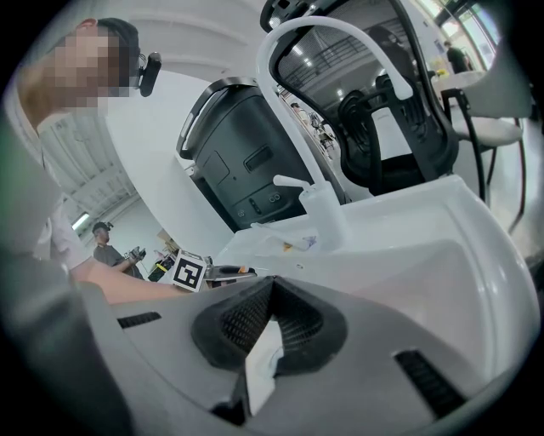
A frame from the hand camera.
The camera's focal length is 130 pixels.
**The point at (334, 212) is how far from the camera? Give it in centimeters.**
It's about 18.3 centimeters away.

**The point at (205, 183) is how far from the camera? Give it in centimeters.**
It's about 66.8 centimeters away.

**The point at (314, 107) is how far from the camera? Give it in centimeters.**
It's about 39.4 centimeters away.

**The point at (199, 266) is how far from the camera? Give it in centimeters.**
It's about 23.2 centimeters away.

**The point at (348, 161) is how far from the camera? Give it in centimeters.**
It's about 48.1 centimeters away.

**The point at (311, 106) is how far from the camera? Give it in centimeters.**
It's about 39.4 centimeters away.

